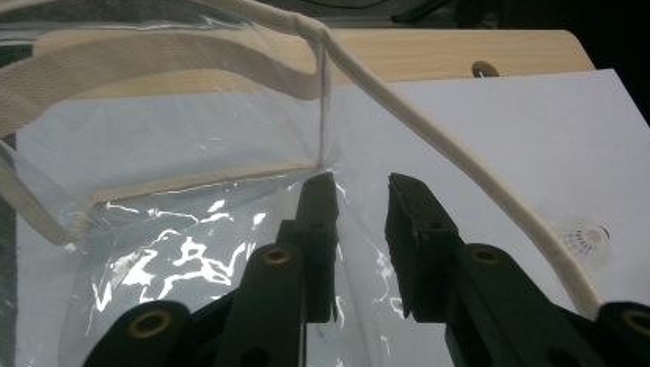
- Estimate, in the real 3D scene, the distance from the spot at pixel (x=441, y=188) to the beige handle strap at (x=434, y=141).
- About 25.7 centimetres.
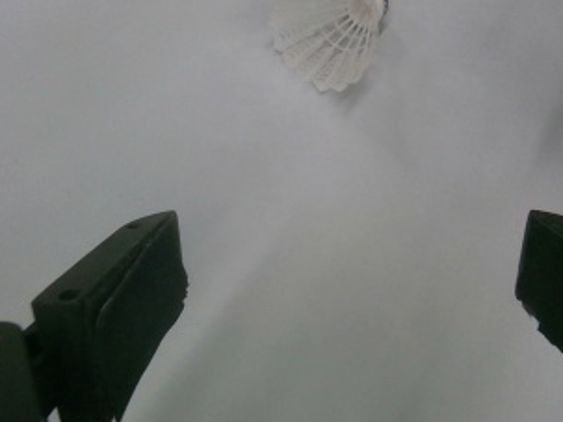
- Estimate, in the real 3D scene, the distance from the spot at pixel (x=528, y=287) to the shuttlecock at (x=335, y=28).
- About 21.3 centimetres.
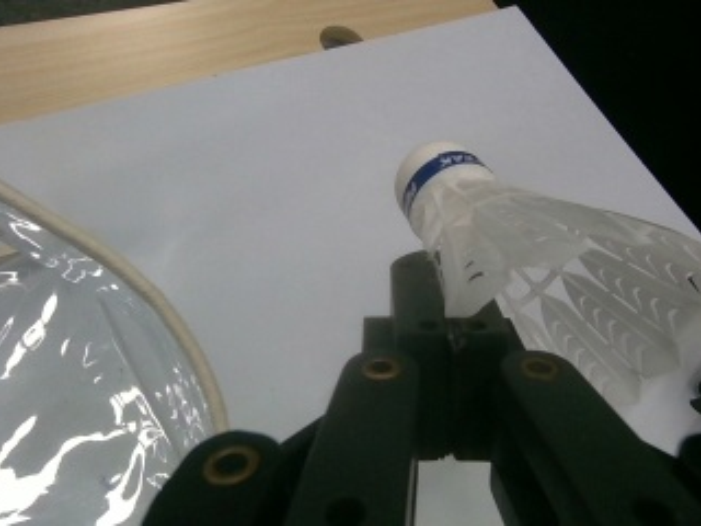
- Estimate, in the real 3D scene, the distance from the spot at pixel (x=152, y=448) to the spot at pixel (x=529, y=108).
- About 47.3 centimetres.
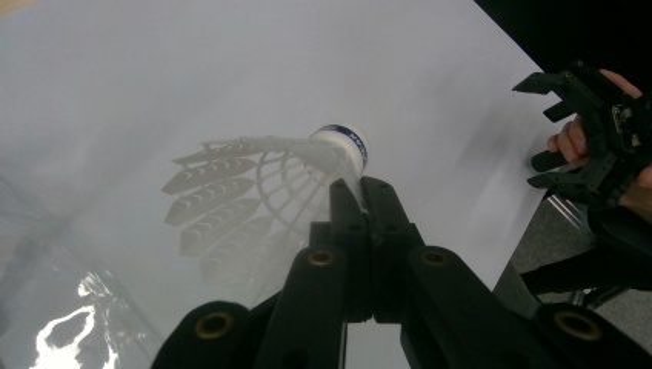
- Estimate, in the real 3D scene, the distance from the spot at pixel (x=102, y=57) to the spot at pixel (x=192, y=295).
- About 22.2 centimetres.
